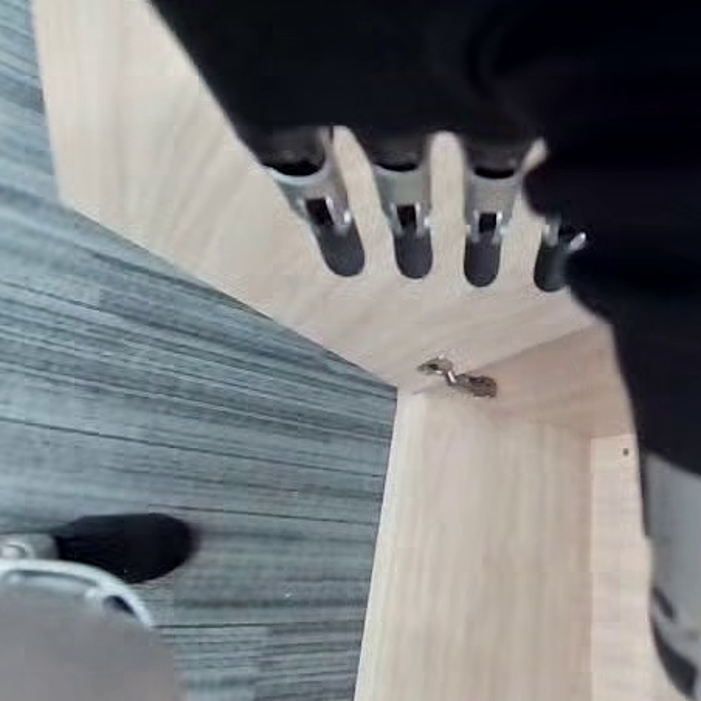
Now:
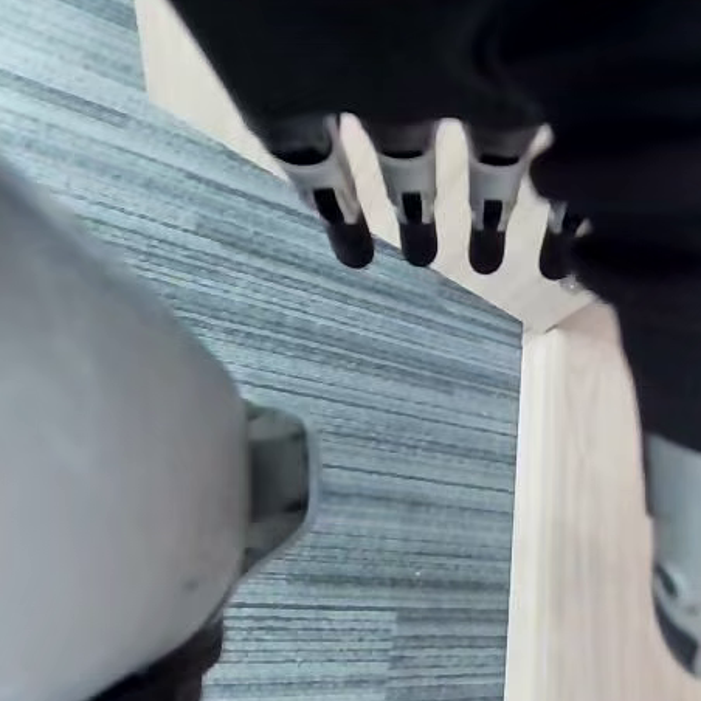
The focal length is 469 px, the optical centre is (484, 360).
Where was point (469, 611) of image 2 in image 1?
[330, 623]
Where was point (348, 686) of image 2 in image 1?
[223, 686]
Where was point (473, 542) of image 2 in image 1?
[339, 567]
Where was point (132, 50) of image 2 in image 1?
[43, 133]
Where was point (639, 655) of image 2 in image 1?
[463, 652]
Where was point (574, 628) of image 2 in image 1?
[411, 635]
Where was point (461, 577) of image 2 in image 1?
[326, 596]
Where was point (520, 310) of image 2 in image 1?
[390, 378]
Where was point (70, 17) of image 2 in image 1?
out of view
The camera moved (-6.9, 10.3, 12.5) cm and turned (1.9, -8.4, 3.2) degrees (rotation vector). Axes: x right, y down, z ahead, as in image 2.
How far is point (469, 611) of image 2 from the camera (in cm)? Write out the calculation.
Match in image 1: (330, 623)
Lens distortion: small
Corrected for the turn = (330, 623) rotated by (-1.9, 8.4, -3.2) degrees = (416, 641)
Disparity in x = 416 - 469 = -53 px
Pixels from centre = 416 - 484 = -68 px
Depth = (focal length * move right - pixels from centre * move ahead) / disparity = (469 * (-6.9) - (-68) * 12.5) / (-53) = (-3236.1 - (-850)) / (-53) = -2386.1 / (-53) = 45.0 cm
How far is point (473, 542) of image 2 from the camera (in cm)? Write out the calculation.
Match in image 1: (339, 567)
Lens distortion: small
Corrected for the turn = (339, 567) rotated by (-1.9, 8.4, -3.2) degrees = (422, 585)
Disparity in x = 422 - 473 = -51 px
Pixels from centre = 422 - 484 = -62 px
Depth = (focal length * move right - pixels from centre * move ahead) / disparity = (469 * (-6.9) - (-62) * 12.5) / (-51) = (-3236.1 - (-775)) / (-51) = -2461.1 / (-51) = 48.3 cm
